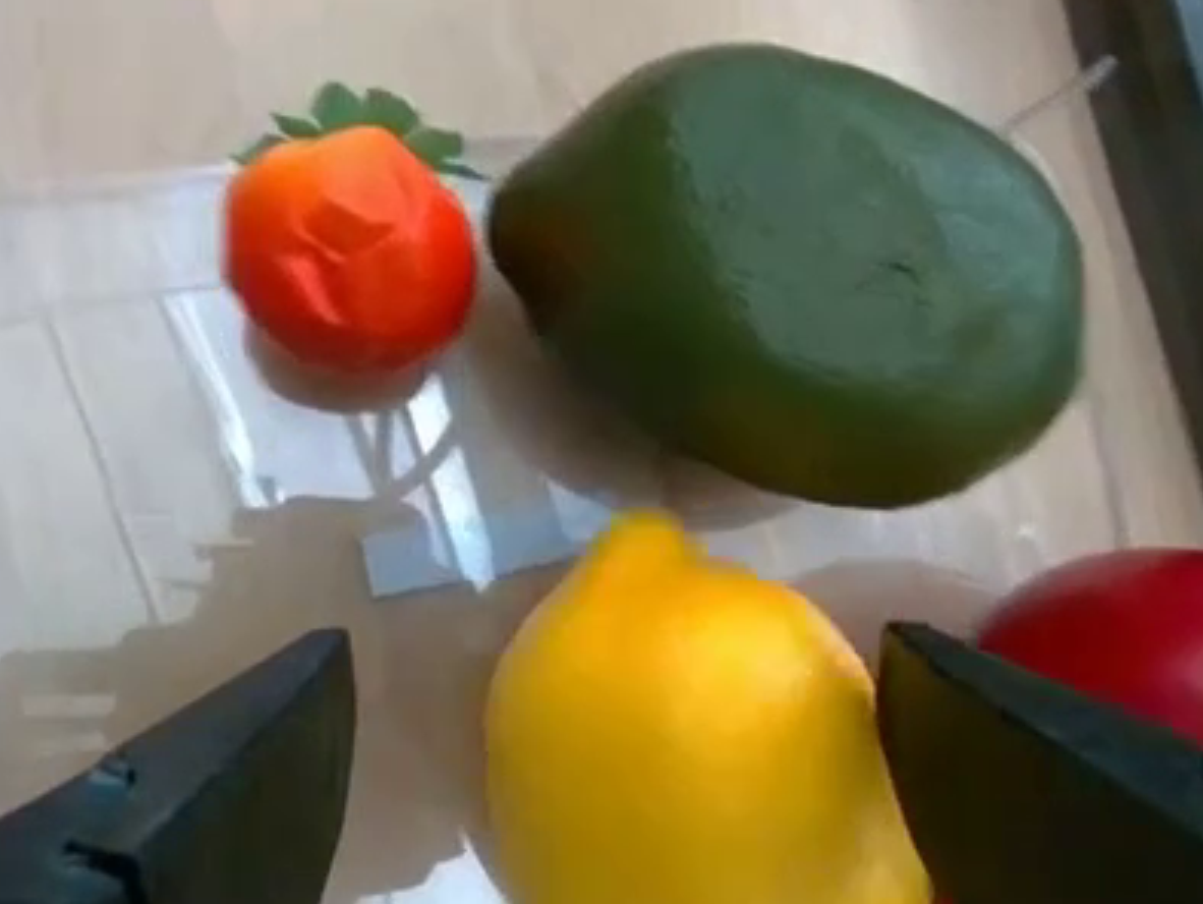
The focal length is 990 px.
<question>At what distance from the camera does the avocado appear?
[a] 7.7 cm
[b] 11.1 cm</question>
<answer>[b] 11.1 cm</answer>
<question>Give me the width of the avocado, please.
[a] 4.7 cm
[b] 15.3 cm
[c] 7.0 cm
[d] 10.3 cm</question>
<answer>[c] 7.0 cm</answer>
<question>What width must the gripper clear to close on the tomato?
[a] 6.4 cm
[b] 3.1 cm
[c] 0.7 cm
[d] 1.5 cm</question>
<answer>[b] 3.1 cm</answer>
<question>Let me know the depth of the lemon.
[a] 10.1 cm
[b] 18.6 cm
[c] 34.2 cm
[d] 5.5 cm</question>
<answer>[a] 10.1 cm</answer>
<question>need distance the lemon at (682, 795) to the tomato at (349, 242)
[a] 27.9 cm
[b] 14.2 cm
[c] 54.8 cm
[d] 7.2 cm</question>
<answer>[d] 7.2 cm</answer>
